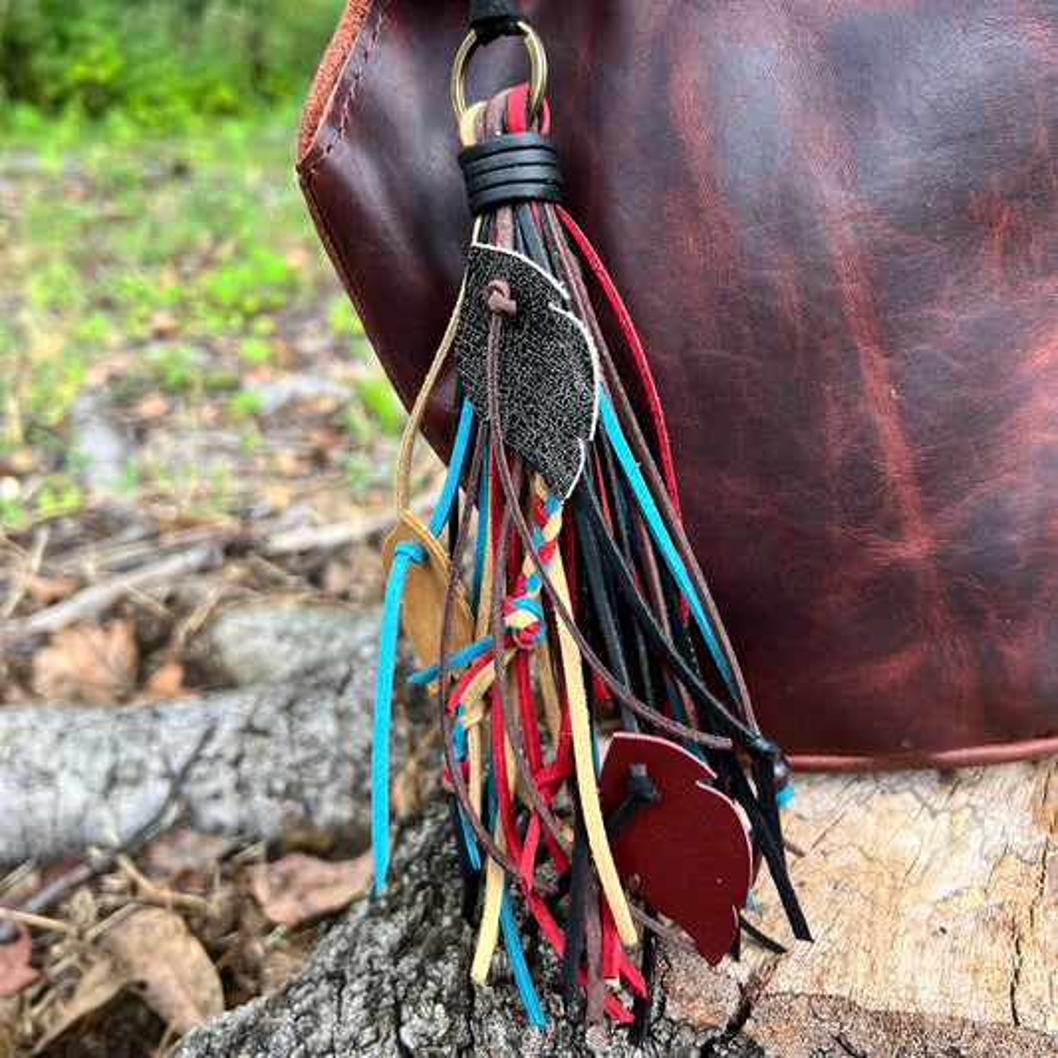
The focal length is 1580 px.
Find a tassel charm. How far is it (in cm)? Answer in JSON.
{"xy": [572, 618], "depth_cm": 37.3}
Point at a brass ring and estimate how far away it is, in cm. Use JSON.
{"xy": [534, 70], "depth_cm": 37.5}
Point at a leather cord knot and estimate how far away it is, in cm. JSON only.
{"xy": [511, 171], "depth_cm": 37.9}
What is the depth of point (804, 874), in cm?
42.2
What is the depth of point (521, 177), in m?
0.379
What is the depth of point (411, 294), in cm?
42.6
